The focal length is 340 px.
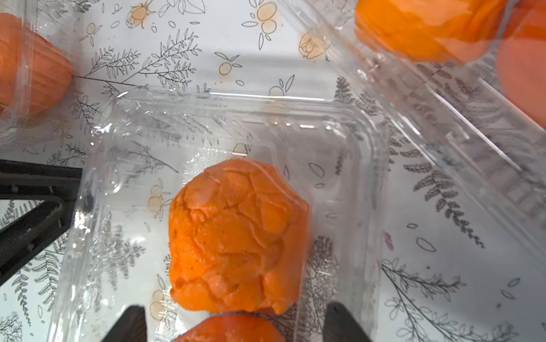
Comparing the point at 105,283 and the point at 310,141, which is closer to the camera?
the point at 310,141

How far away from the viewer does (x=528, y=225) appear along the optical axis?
0.537 ft

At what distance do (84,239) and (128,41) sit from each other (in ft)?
0.453

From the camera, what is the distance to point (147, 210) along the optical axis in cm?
21.7

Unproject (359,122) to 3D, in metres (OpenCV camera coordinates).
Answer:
(0.044, -0.025, 0.185)

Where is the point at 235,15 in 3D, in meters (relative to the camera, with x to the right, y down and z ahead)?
(-0.025, -0.096, 0.211)

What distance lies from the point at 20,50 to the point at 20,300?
0.557 ft

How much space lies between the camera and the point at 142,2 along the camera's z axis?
235 millimetres

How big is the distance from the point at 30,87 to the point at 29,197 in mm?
91

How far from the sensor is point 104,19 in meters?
0.244

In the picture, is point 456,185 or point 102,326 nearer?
point 456,185

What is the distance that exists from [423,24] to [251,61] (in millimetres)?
101

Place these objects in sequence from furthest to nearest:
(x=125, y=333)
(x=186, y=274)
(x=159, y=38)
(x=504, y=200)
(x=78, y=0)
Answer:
(x=78, y=0) → (x=159, y=38) → (x=504, y=200) → (x=186, y=274) → (x=125, y=333)

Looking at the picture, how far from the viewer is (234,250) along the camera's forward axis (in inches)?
5.63

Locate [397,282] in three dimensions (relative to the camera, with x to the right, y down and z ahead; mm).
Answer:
(57, 47, 175)

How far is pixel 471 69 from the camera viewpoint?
173 mm

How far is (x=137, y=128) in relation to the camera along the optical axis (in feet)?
0.738

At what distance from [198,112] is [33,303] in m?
0.179

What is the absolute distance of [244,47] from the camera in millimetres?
208

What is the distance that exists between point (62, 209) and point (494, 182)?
0.205 metres

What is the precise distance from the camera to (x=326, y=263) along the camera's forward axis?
18.4 centimetres

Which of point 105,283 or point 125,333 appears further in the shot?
point 105,283

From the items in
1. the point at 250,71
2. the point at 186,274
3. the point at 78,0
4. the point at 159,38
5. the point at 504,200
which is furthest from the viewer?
the point at 78,0
